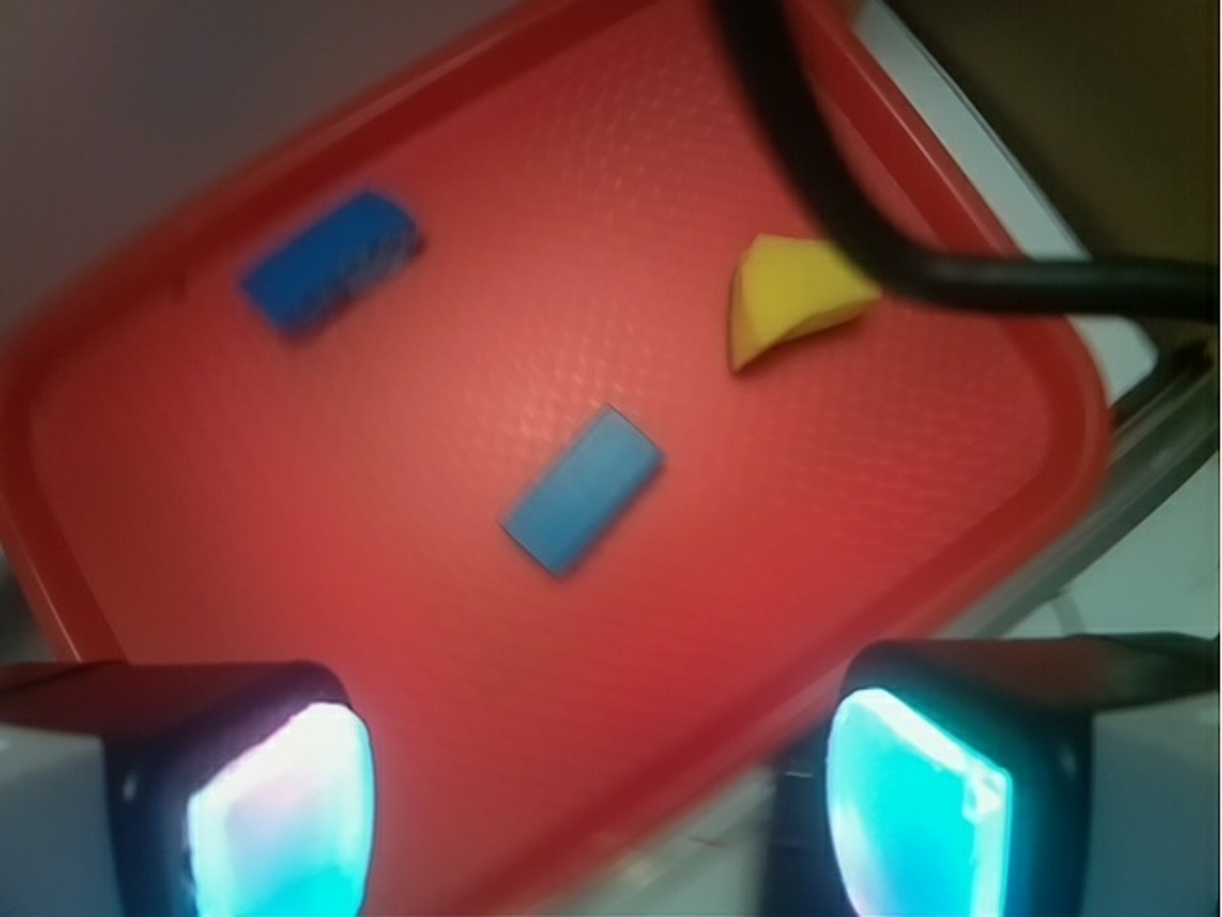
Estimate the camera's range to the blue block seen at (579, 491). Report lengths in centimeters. 23.5 centimeters.
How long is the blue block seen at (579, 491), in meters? 0.061 meters.
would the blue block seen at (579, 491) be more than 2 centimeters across Yes.
